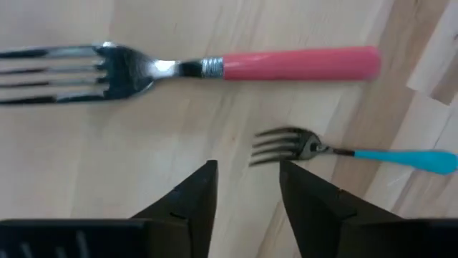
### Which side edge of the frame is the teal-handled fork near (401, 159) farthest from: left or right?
left

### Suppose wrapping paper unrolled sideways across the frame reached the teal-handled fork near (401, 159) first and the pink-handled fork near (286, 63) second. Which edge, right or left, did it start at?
right

